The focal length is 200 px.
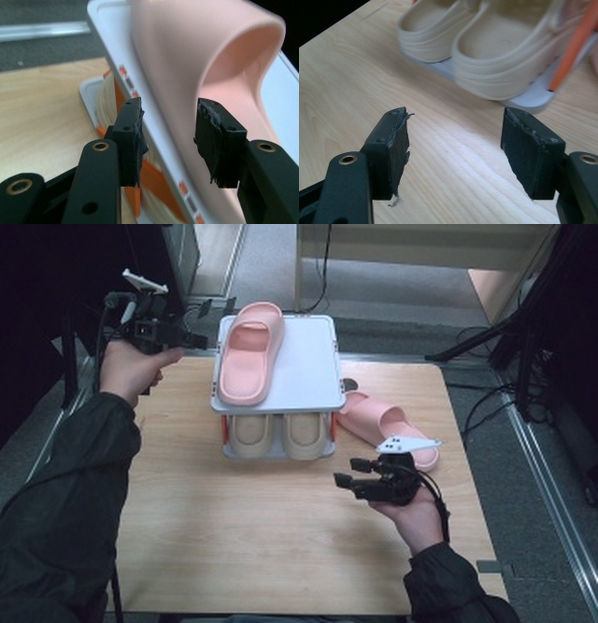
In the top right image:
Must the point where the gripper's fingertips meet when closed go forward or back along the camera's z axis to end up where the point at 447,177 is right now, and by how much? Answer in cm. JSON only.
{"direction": "forward", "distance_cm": 8.4}

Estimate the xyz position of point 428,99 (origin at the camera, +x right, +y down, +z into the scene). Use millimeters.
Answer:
(-26, -16, 262)

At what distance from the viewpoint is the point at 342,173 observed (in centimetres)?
6.0

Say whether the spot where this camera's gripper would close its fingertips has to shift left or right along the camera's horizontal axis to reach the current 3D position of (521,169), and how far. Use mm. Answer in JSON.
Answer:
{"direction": "right", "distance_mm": 27}

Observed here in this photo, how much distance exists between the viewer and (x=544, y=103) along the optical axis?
20.6 centimetres

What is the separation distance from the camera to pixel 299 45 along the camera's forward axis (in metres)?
0.485

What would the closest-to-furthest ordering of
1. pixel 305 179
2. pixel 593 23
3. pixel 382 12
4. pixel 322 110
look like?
1. pixel 593 23
2. pixel 305 179
3. pixel 322 110
4. pixel 382 12

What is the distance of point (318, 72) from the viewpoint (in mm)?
368

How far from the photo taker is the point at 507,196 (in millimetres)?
175

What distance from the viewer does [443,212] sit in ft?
0.586

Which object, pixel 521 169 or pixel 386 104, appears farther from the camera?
pixel 386 104

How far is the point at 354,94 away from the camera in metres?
0.303

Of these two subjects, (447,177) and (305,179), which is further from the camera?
(305,179)

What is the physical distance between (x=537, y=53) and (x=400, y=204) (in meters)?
0.194

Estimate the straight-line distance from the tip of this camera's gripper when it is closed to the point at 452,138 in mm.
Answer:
110

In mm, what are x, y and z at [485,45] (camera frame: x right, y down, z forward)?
(41, -74, 231)

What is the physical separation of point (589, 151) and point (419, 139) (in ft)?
0.530

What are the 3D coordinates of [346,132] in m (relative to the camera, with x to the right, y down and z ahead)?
(-0.134, 0.028, 0.261)

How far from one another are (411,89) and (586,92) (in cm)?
20.5

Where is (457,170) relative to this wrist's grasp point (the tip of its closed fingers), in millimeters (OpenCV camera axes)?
(5, 50, 86)

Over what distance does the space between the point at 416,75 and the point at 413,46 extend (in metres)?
0.046

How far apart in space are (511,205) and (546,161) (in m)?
0.116

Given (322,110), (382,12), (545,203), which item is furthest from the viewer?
(382,12)

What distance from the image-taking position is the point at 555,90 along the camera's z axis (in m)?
0.209

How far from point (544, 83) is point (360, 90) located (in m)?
0.254

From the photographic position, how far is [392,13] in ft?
1.425
